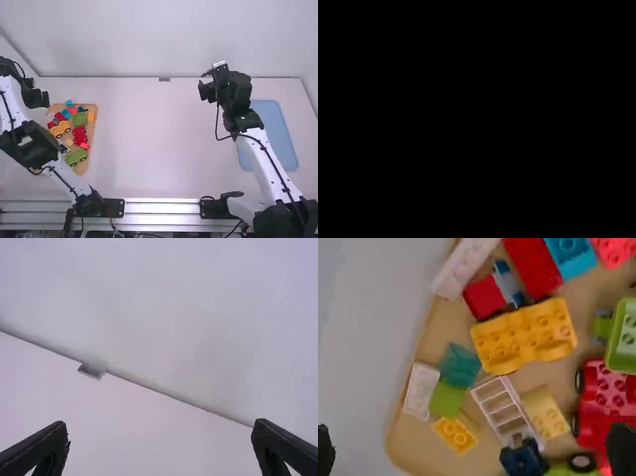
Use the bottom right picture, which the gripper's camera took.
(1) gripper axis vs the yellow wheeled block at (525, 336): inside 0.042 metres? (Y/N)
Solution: N.
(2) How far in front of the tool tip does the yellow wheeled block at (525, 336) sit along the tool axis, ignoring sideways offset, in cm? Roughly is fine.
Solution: 18 centimetres.
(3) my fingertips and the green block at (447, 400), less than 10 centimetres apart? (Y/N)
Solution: N.
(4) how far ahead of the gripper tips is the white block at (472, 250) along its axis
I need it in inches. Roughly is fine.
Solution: 8 inches.
